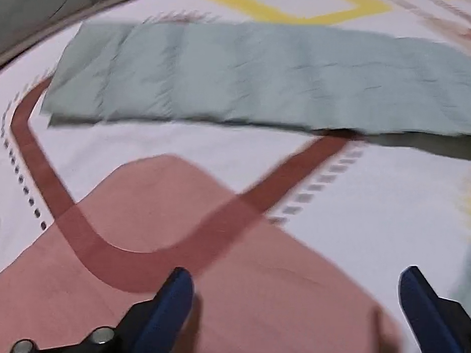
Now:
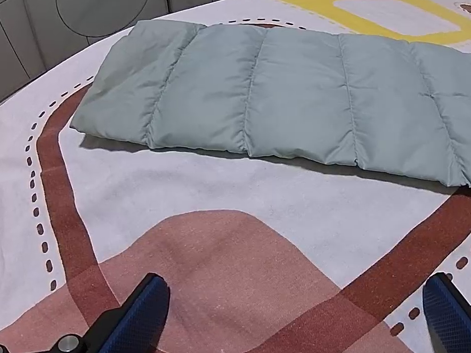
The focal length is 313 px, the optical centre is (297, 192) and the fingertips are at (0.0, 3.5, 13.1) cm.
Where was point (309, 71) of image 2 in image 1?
[214, 55]
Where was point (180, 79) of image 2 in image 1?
[122, 68]
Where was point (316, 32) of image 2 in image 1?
[222, 24]
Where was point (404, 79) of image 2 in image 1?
[284, 56]
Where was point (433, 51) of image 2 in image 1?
[318, 31]
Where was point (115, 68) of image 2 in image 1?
[70, 64]
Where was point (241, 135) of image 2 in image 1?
[168, 105]
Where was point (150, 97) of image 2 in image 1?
[100, 84]
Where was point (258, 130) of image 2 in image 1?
[179, 100]
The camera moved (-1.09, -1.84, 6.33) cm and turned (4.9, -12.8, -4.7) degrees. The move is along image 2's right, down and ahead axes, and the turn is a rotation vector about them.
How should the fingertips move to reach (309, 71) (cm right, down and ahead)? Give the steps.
Match in image 1: (214, 55)
Lens distortion: too large to triangulate
Depth ≈ 16.9 cm
Right of the camera ≈ 0.7 cm
Down from the camera ≈ -6.9 cm
Offset = (right, down, depth) − fingertips = (0.7, -6.9, 16.9) − (0.0, 3.5, 13.1) = (0.7, -10.4, 3.8) cm
Between the fingers? no
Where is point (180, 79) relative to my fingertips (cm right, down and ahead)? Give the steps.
Match in image 1: (122, 68)
Lens distortion: too large to triangulate
Depth ≈ 16.1 cm
Right of the camera ≈ -6.7 cm
Down from the camera ≈ -6.5 cm
Offset = (right, down, depth) − fingertips = (-6.7, -6.5, 16.1) − (0.0, 3.5, 13.1) = (-6.7, -10.0, 3.0) cm
Between the fingers? no
